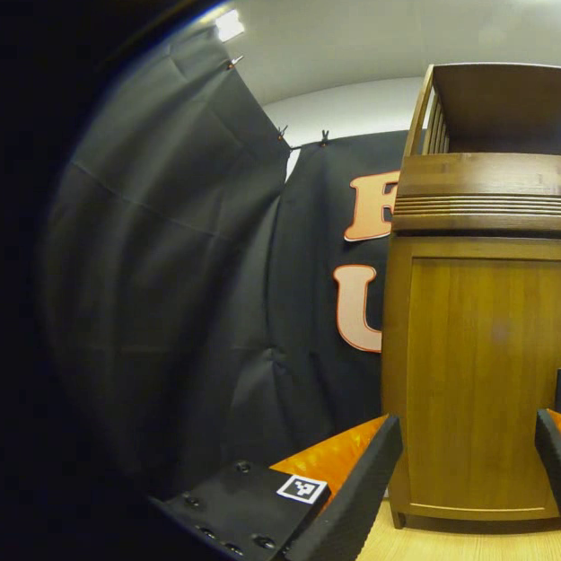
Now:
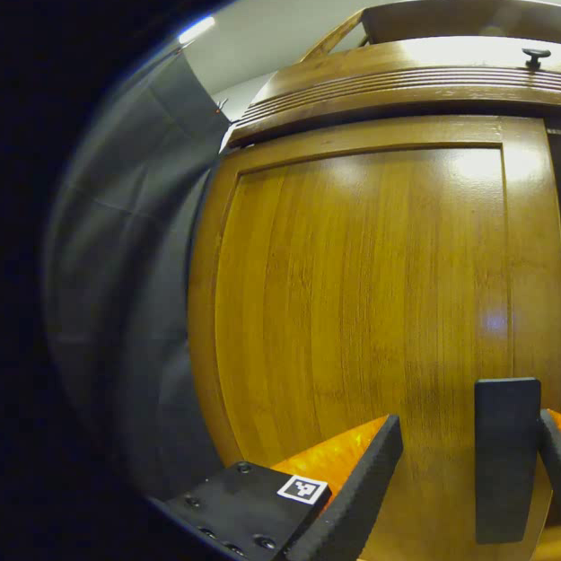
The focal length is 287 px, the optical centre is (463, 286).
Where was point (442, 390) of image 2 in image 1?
[536, 374]
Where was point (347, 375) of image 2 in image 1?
[493, 370]
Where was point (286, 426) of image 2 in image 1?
[451, 400]
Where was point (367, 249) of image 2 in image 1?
[506, 312]
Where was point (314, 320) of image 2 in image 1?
[478, 344]
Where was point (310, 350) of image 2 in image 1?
[474, 358]
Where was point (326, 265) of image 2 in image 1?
[484, 318]
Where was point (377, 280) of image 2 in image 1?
[510, 326]
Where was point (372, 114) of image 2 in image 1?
[499, 233]
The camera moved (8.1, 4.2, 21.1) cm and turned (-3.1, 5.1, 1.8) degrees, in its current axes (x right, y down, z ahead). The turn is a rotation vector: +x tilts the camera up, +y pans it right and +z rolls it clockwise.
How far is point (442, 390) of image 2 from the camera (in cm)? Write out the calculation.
Same point in image 1: (536, 374)
Lens distortion: too large to triangulate
Depth: about 15.6 cm
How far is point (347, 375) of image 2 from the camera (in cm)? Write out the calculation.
Same point in image 1: (493, 370)
Lens distortion: too large to triangulate
Depth: about 15.6 cm
